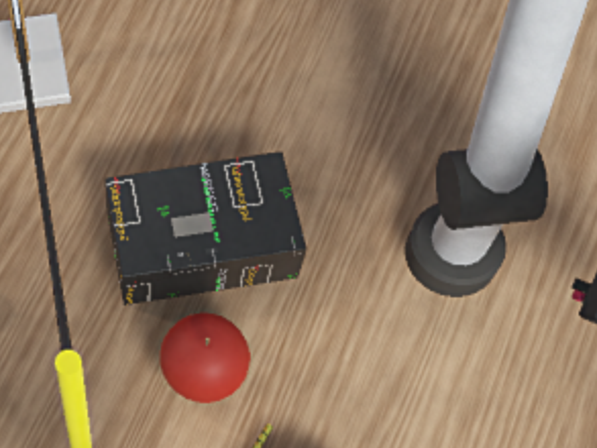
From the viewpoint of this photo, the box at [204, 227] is 105.6 cm away.
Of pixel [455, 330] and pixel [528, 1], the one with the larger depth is pixel [455, 330].
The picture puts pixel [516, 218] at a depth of 101.0 cm.
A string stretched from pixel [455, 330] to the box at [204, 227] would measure 24.0 cm.
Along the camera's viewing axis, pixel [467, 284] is 109.8 cm out.
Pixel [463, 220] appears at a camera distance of 99.8 cm.
